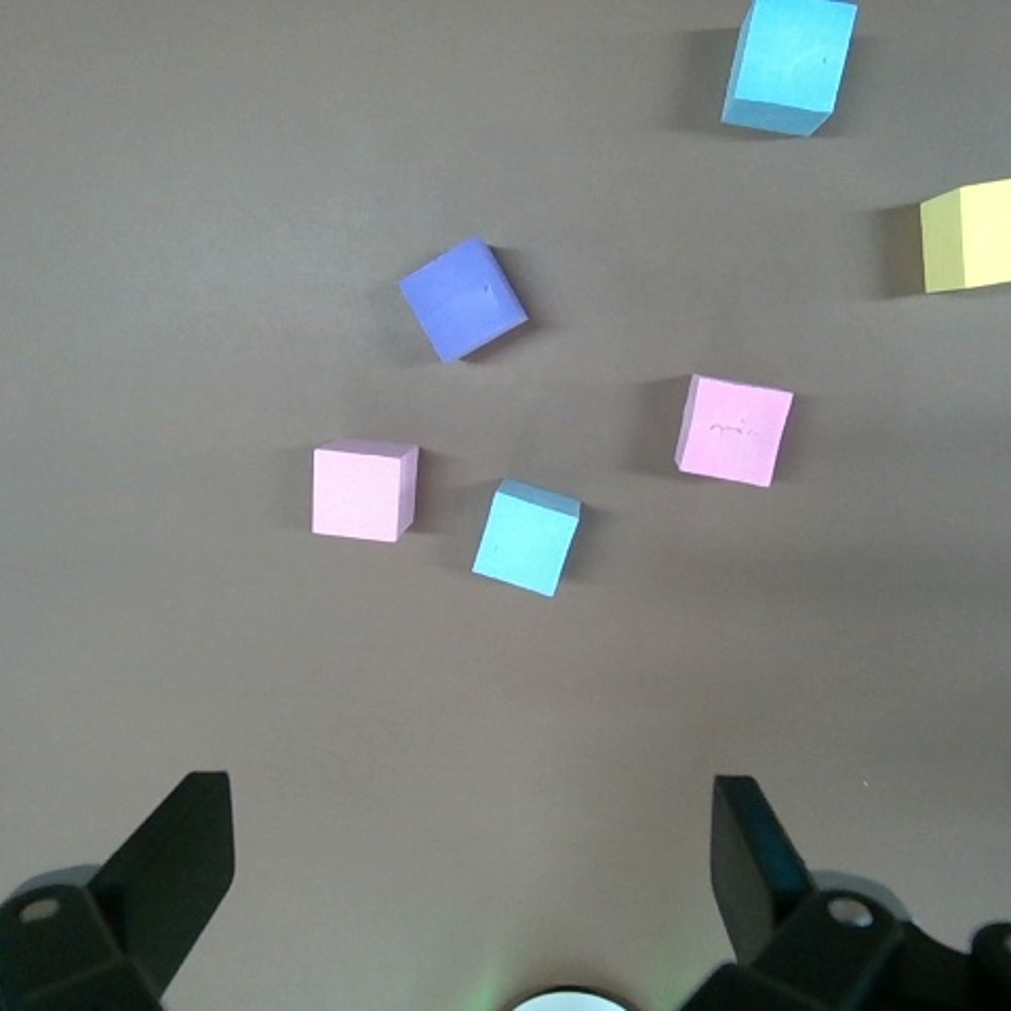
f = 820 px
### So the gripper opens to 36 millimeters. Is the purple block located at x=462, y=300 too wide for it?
Yes

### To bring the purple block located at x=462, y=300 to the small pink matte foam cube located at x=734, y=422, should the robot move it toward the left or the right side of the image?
Right

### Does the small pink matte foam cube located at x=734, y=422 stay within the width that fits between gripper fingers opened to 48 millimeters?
No

